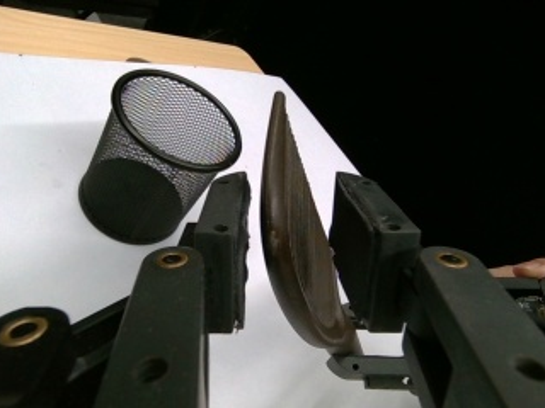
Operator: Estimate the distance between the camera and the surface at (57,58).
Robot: It's about 35.0 centimetres away.
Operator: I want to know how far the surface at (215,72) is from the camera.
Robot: Around 50.3 centimetres.
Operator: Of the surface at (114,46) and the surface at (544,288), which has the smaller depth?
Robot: The surface at (544,288) is closest.
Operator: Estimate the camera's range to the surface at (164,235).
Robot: I'd say 28.9 centimetres.
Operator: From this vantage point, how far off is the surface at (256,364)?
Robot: I'd estimate 27.9 centimetres.
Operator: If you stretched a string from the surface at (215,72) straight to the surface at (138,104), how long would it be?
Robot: Around 26.4 centimetres, point to point.
